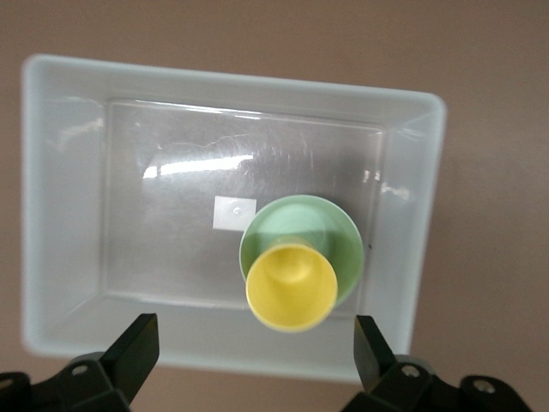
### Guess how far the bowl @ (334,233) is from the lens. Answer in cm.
36.0

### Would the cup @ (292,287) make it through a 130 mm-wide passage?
yes

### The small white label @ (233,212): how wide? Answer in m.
0.044

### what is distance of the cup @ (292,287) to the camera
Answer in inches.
14.0

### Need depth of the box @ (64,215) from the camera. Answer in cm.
30.6

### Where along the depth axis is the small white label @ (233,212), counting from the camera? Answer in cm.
36.4

